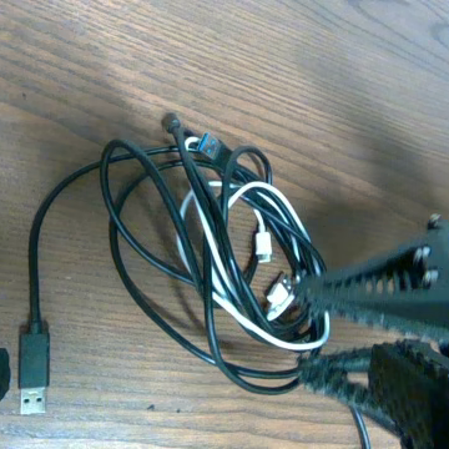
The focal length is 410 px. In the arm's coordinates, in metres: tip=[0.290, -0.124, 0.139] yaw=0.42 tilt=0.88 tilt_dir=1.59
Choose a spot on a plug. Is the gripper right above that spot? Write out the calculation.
Plug: at (34, 342)
Spot straight below the gripper: (73, 365)
Error right in the picture ≈ -0.022 m
Error up in the picture ≈ 0.011 m
Picture right, in the arm's axes = (cos(yaw), sin(yaw)) = (cos(0.42), sin(0.42)) = (0.913, 0.408)
Picture up, in the arm's axes = (-sin(yaw), cos(yaw)) = (-0.408, 0.913)
Move = error right * picture right + error up * picture up = -0.022 * (0.913, 0.408) + 0.011 * (-0.408, 0.913) = (-0.025, 0.001) m
Target = tip + move = (0.290, -0.124) + (-0.025, 0.001) = (0.265, -0.123) m
Distance to move = sqrt((-0.025)^2 + 0.001^2) = 0.025 m
Lined up (within 0.02 m)? 0.025 >= 0.02, so no
